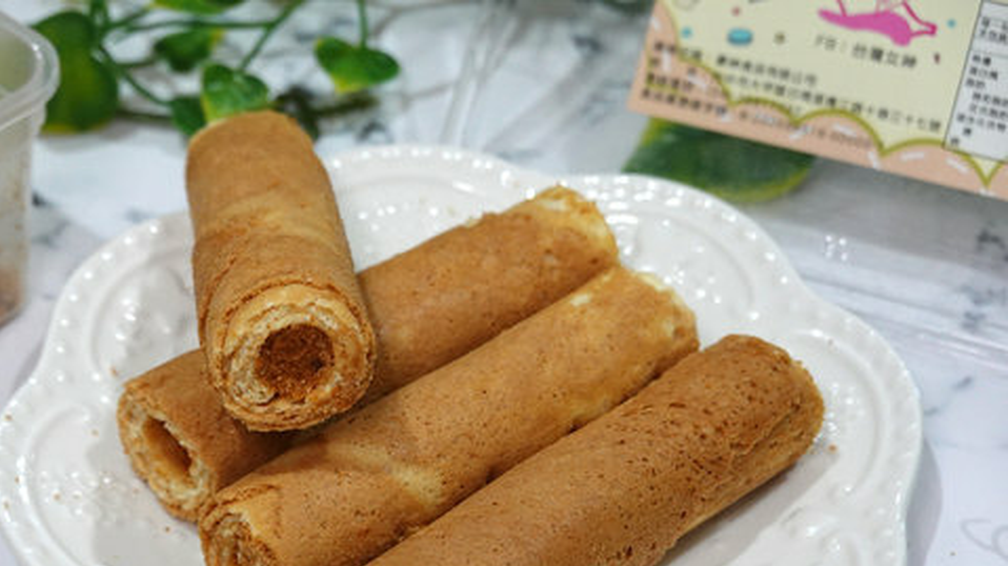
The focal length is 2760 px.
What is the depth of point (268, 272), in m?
0.548
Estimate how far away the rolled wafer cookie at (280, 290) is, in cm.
56.4
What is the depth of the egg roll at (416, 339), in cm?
59.1
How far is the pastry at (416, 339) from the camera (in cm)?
59.1
